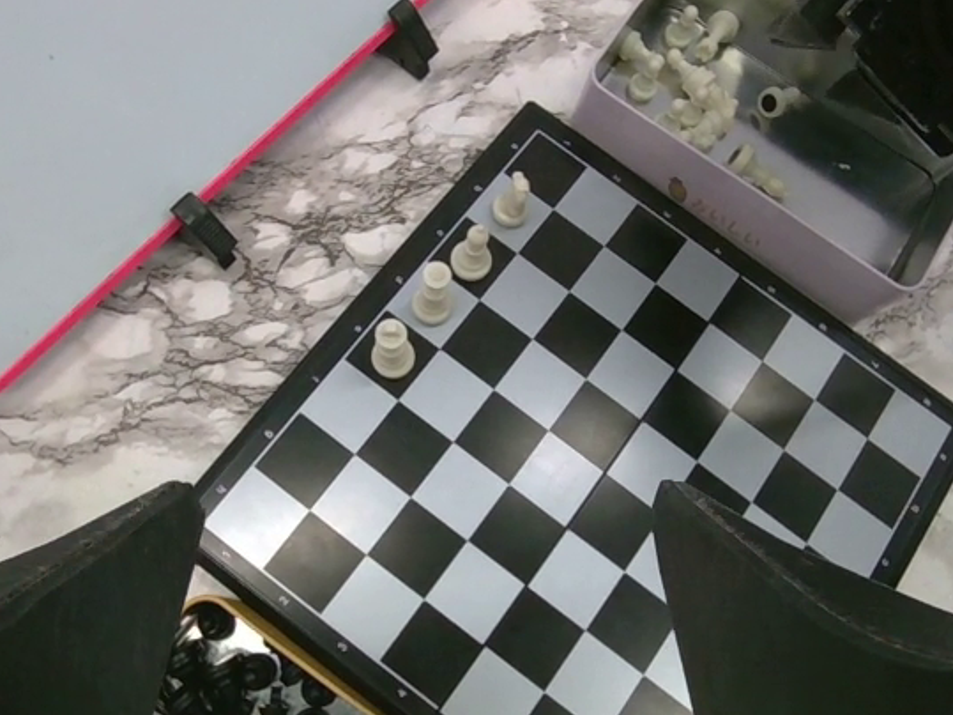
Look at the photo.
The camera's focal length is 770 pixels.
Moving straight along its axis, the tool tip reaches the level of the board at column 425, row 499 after 106 mm.
